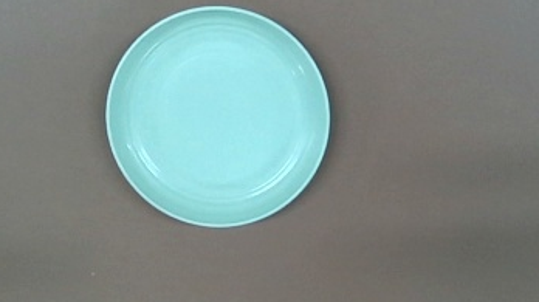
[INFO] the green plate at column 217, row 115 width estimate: 20.0 centimeters
